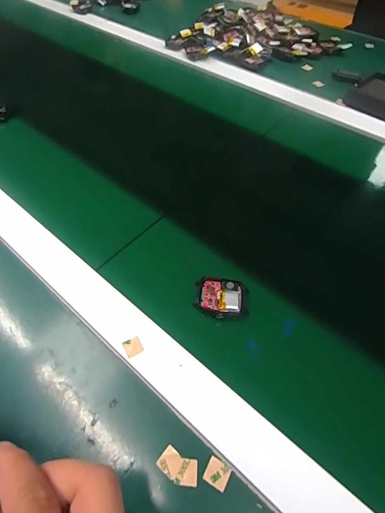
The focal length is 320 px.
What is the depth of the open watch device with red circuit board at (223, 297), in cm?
29.1
